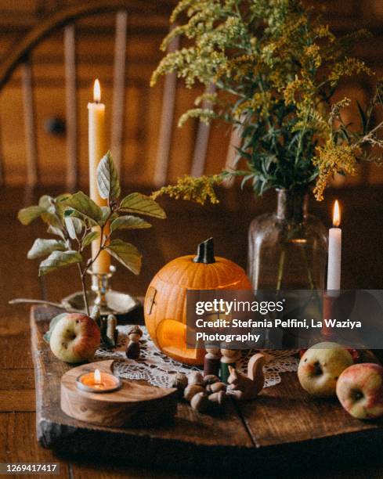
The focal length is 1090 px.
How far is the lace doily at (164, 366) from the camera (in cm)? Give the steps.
Opposite edges: (98, 351), (280, 382)
Real size: about 21.8 cm
Apparent size = sqrt((280 - 98)^2 + (382 - 351)^2) = 185 px
Distance = focal length * real size / apparent size = 1090 * 21.8 / 185 = 128.4 cm
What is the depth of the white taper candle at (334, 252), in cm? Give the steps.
Opposite edges: (336, 200), (333, 292)
Real size: about 10.9 cm
Apparent size = sqrt((336 - 333)^2 + (292 - 200)^2) = 92 px
Distance = focal length * real size / apparent size = 1090 * 10.9 / 92 = 129.1 cm
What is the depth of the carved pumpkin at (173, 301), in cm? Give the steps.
Opposite edges: (213, 240), (151, 338)
Real size: about 14.0 cm
Apparent size = sqrt((213 - 151)^2 + (338 - 240)^2) = 116 px
Distance = focal length * real size / apparent size = 1090 * 14.0 / 116 = 131.6 cm
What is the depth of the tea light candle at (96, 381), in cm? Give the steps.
Opposite edges: (76, 381), (121, 381)
Real size: about 4.6 cm
Apparent size = 121 - 76 = 45 px
Distance = focal length * real size / apparent size = 1090 * 4.6 / 45 = 111.4 cm
